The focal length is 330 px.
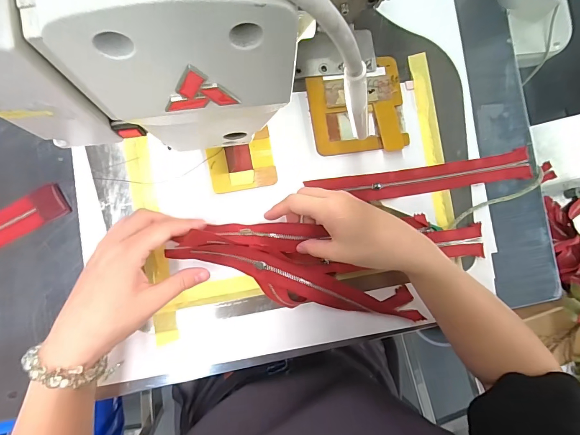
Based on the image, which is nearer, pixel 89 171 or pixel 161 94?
pixel 161 94

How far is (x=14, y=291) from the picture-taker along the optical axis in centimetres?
33.1

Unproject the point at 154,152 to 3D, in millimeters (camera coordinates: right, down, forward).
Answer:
(-144, -70, 353)

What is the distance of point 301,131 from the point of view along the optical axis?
0.38 metres

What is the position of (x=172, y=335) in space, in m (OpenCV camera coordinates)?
(-0.123, 0.124, 0.350)

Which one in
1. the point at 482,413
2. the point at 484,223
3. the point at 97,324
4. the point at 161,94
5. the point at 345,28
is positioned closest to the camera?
the point at 345,28

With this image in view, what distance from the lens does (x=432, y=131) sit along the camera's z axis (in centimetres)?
40.8

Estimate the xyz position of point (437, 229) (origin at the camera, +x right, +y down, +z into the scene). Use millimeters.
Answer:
(174, 15, 393)

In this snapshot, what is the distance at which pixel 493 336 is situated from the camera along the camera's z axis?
1.024 ft

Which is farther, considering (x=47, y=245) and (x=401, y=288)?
(x=401, y=288)

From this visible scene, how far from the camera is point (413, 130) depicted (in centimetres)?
40.4

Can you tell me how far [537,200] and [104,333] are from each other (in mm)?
500

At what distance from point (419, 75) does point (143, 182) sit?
35.0cm

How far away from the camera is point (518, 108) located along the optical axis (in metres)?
0.43

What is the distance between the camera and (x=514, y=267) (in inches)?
18.31

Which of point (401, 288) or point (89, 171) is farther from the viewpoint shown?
point (401, 288)

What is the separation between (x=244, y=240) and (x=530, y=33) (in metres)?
0.64

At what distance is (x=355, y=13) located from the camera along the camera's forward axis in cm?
36.9

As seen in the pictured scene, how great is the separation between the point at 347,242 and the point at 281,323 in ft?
0.43

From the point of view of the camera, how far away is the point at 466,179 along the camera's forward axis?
1.351ft

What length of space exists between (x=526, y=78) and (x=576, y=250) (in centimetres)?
36.0

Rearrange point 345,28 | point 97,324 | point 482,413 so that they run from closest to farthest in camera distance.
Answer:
point 345,28 → point 97,324 → point 482,413

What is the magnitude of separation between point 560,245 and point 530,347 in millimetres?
478
